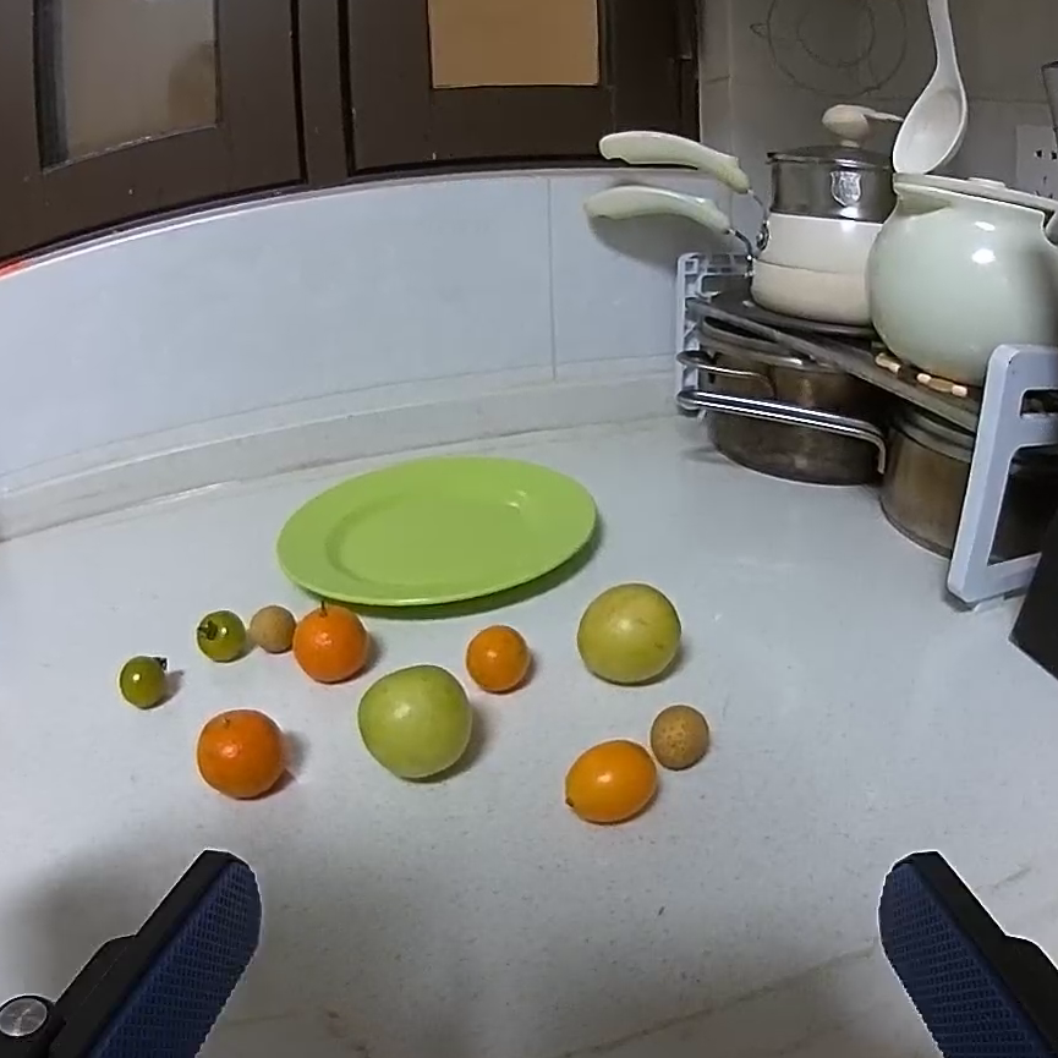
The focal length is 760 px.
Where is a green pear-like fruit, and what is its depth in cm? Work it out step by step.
Pixel: (414, 722)
Edges: (394, 672), (441, 777)
Size in pixels = √((441 − 394)² + (777 − 672)²) = 115 px
Physical size ≈ 4.9 cm
Distance from the camera = focal length × physical size ÷ size in pixels = 760 × 4.9 ÷ 115 = 32.4 cm
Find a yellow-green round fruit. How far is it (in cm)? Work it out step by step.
Pixel: (630, 634)
Edges: (576, 634), (681, 634)
Size in pixels = 681 − 576 = 105 px
Physical size ≈ 5.2 cm
Distance from the camera = focal length × physical size ÷ size in pixels = 760 × 5.2 ÷ 105 = 37.6 cm
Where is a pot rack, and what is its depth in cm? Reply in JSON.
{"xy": [854, 365], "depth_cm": 46.7}
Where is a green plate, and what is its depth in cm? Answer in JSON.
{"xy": [437, 531], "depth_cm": 52.6}
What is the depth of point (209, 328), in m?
0.577
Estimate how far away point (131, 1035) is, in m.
0.067
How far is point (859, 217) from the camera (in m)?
0.491
